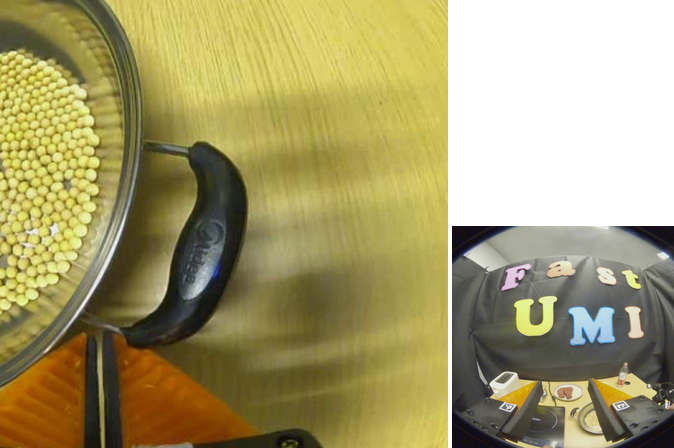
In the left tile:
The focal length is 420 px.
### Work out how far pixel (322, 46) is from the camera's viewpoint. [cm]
23.7 cm

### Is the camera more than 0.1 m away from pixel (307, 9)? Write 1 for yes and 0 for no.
1

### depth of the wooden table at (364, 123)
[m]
0.227 m

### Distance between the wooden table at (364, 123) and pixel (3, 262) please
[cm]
22.3 cm

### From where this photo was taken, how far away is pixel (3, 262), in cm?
19.2 cm

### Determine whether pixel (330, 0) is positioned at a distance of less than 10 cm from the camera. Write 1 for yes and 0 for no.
0

